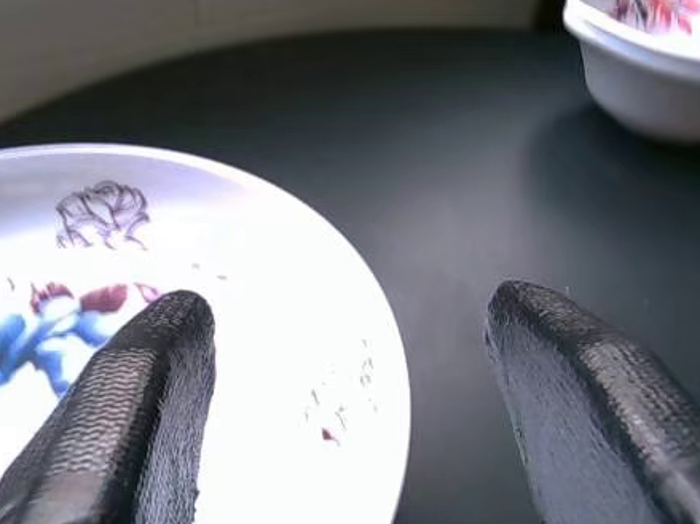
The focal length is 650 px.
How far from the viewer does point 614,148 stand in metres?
0.360

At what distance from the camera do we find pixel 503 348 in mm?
104

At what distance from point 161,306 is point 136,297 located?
0.384ft

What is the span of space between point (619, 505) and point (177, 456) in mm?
47

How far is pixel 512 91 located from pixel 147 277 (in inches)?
11.33

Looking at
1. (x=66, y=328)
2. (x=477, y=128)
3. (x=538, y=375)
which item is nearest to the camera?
(x=538, y=375)

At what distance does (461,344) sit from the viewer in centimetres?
22.9

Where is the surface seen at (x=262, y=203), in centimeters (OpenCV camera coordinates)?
(-2.7, -1.8, 19.5)

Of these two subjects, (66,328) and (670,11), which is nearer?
(66,328)

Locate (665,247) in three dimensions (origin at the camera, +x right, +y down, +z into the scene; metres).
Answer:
(0.136, -0.006, 0.292)

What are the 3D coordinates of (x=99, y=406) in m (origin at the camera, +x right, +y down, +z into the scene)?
(-0.026, 0.015, 0.064)

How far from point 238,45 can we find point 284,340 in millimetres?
324

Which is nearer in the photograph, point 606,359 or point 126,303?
point 606,359

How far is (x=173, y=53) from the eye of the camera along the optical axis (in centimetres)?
42.7

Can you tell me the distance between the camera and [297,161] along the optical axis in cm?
33.3

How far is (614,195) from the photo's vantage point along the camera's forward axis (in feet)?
1.063

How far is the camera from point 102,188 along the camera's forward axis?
0.205 m

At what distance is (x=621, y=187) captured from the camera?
33.0 centimetres

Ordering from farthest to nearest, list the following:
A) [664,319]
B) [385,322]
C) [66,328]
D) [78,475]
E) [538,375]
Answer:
[664,319] > [66,328] > [385,322] > [538,375] > [78,475]

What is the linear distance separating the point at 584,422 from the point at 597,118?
1.152 feet

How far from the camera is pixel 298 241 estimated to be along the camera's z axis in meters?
0.187

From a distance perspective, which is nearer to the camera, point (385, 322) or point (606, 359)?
point (606, 359)

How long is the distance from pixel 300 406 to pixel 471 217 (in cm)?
16.0
